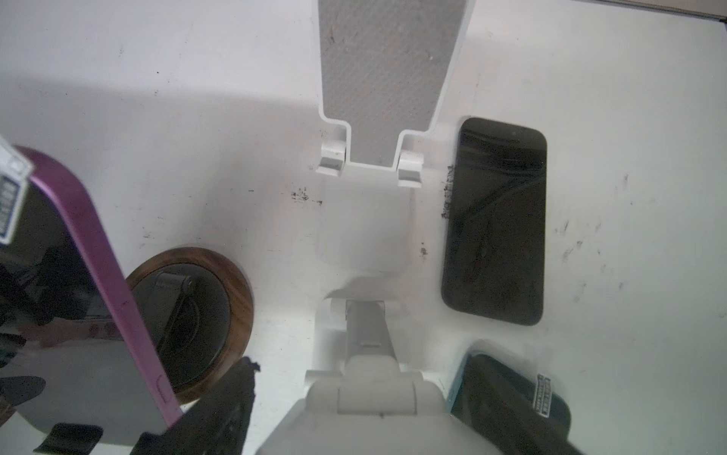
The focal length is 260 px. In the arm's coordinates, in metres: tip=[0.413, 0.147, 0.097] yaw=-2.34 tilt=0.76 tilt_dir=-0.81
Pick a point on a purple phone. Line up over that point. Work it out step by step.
Purple phone: pixel (81, 372)
Going straight down, the gripper lands at: (359, 369)
Gap right in the image ≈ -0.105 m
Gap up in the image ≈ -0.002 m
Image right, in the arm's axes = (cos(yaw), sin(yaw)) = (cos(-2.34), sin(-2.34)) = (-0.696, -0.718)
Image up, in the arm's axes = (-sin(yaw), cos(yaw)) = (0.718, -0.696)
Move = gap right · image right + gap up · image up = -0.105 · (-0.696, -0.718) + (-0.002) · (0.718, -0.696) = (0.072, 0.077) m
New position = tip + move = (0.413, 0.147) + (0.072, 0.077) = (0.485, 0.224) m
Length of the move = √(0.072² + 0.077²) = 0.105 m
Lined up already (within 0.02 m)? 0.105 ≥ 0.02, so no
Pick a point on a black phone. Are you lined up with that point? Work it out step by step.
Black phone: pixel (496, 228)
Going straight down, the gripper lands at: (359, 369)
Gap right in the image ≈ 0.108 m
Gap up in the image ≈ 0.073 m
Image right, in the arm's axes = (cos(yaw), sin(yaw)) = (cos(-2.34), sin(-2.34)) = (-0.696, -0.718)
Image up, in the arm's axes = (-sin(yaw), cos(yaw)) = (0.718, -0.696)
Move = gap right · image right + gap up · image up = 0.108 · (-0.696, -0.718) + 0.073 · (0.718, -0.696) = (-0.023, -0.128) m
New position = tip + move = (0.413, 0.147) + (-0.023, -0.128) = (0.390, 0.019) m
Length of the move = √((-0.023)² + (-0.128)²) = 0.130 m
Lined up (within 0.02 m)? 0.130 ≥ 0.02, so no
